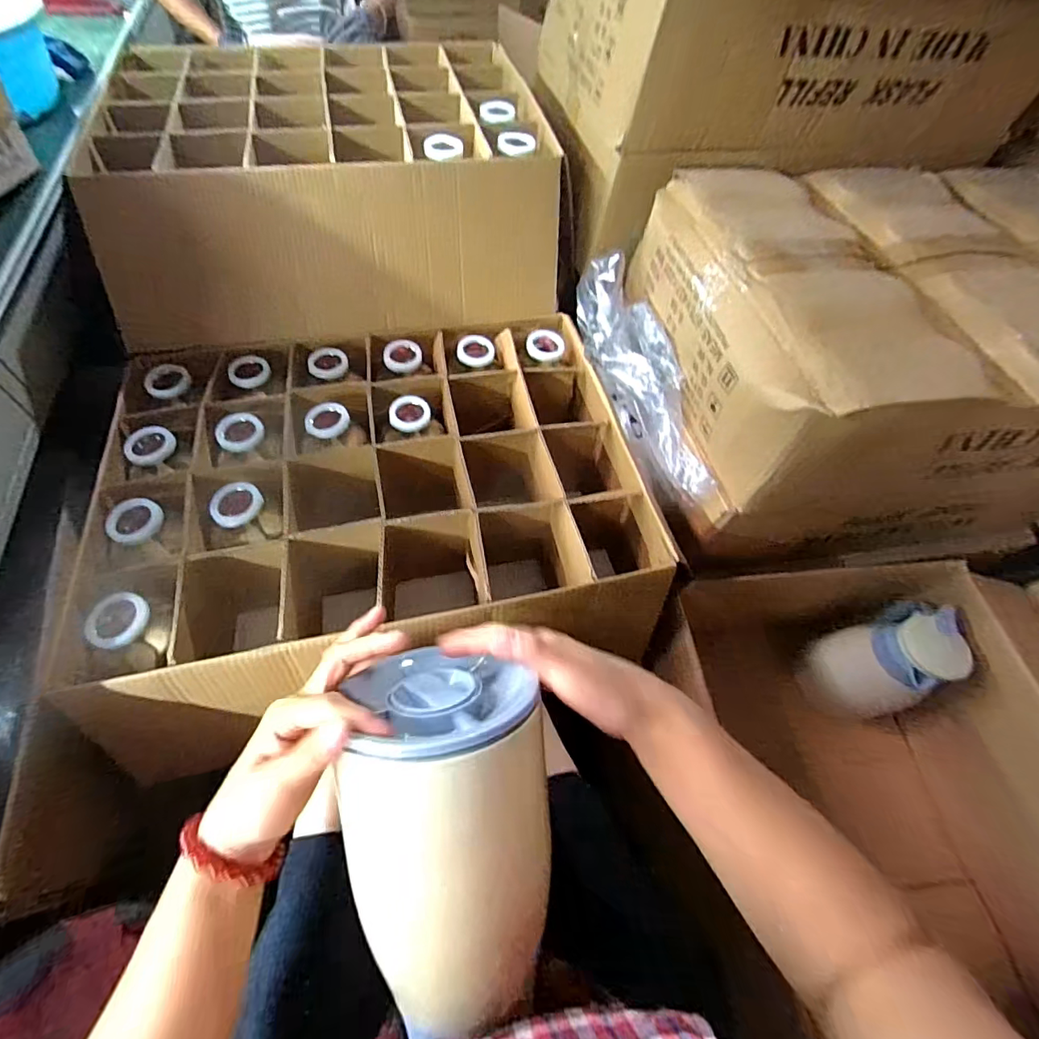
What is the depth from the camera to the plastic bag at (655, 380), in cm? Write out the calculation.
Opposite edges: (588, 265), (703, 502)
True size parallel to the image plane ≈ 38.7 cm
Size in the image = √((703 - 588)² + (502 - 265)²) = 263 px
Focal length ≈ 520 px
Distance = focal length · true size / size in the image = 520 · 38.7 / 263 = 76.5 cm
